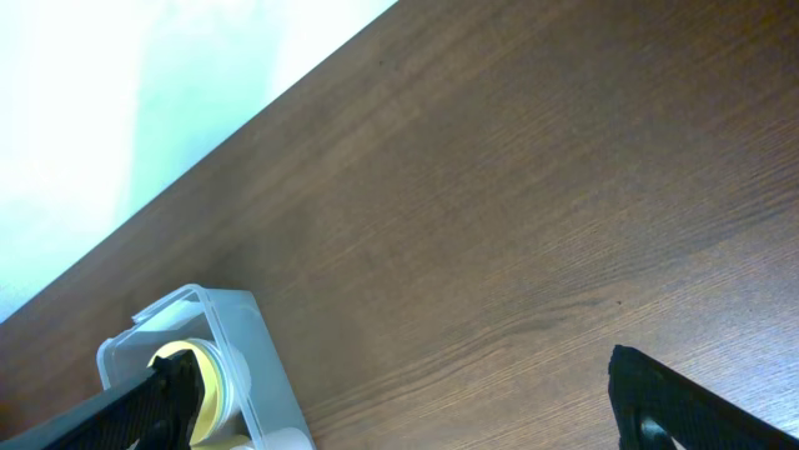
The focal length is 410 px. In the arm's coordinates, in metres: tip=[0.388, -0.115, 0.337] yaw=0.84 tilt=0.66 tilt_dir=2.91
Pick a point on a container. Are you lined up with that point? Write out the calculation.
Container: pixel (209, 314)
Where the gripper would land if it went straight down: (515, 301)
Error right in the picture: about -0.315 m
Error up in the picture: about -0.017 m
Picture right, in the arm's axes = (cos(yaw), sin(yaw)) = (cos(0.84), sin(0.84)) = (0.667, 0.745)
Picture up, in the arm's axes = (-sin(yaw), cos(yaw)) = (-0.745, 0.667)
Move = error right * picture right + error up * picture up = -0.315 * (0.667, 0.745) + (-0.017) * (-0.745, 0.667) = (-0.197, -0.246) m
Goal = tip + move = (0.388, -0.115) + (-0.197, -0.246) = (0.191, -0.361) m
Distance to move = sqrt((-0.197)^2 + (-0.246)^2) = 0.315 m
Lined up (within 0.02 m)? 0.315 >= 0.02, so no
